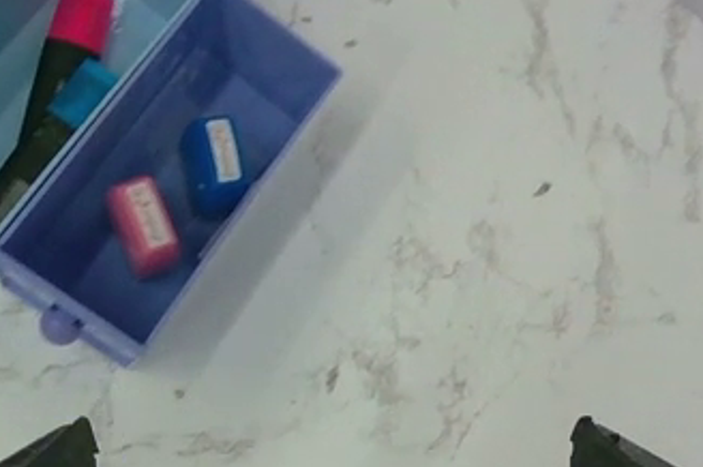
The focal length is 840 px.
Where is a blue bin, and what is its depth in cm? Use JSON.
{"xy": [232, 63], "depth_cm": 44.0}
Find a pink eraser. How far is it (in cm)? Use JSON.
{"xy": [138, 211], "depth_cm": 37.4}
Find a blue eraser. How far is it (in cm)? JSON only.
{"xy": [219, 181], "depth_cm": 39.0}
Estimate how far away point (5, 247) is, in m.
0.347
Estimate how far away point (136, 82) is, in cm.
37.0
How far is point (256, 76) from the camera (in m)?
0.442
